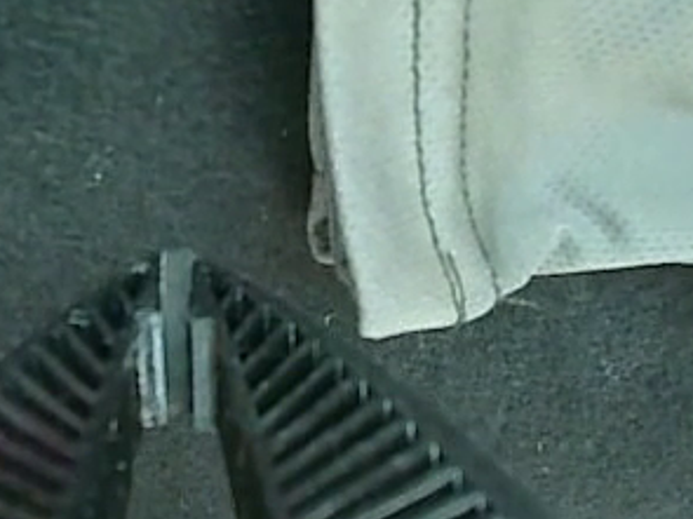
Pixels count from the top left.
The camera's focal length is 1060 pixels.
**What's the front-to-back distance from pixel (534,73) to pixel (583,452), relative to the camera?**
around 6.0 centimetres

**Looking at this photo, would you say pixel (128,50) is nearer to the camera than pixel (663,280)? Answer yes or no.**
yes

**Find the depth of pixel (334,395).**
around 10.5 centimetres

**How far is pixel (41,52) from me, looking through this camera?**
around 14.4 centimetres

